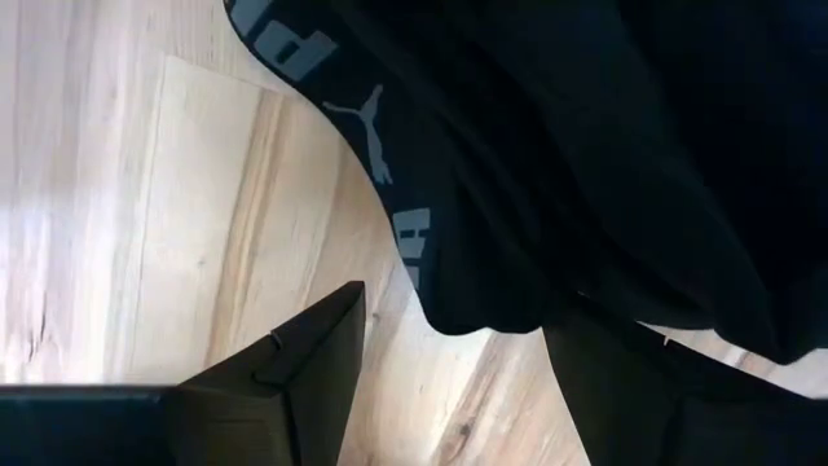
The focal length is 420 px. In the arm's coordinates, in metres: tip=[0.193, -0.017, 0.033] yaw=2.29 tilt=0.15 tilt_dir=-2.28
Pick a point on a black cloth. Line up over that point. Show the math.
Black cloth: pixel (593, 133)
Where the gripper would land: (452, 291)
Error right in the picture ≈ 0.035 m
Error up in the picture ≈ 0.044 m
Picture right, in the arm's axes = (cos(yaw), sin(yaw)) = (cos(2.29), sin(2.29)) = (-0.659, 0.752)
Picture up, in the arm's axes = (-sin(yaw), cos(yaw)) = (-0.752, -0.659)
Move = error right · picture right + error up · picture up = 0.035 · (-0.659, 0.752) + 0.044 · (-0.752, -0.659) = (-0.056, -0.003) m
Goal = tip + move = (0.193, -0.017) + (-0.056, -0.003) = (0.137, -0.020) m
Length of the move = √((-0.056)² + (-0.003)²) = 0.056 m
Lined up before moving (within 0.02 m)? 0.056 ≥ 0.02, so no
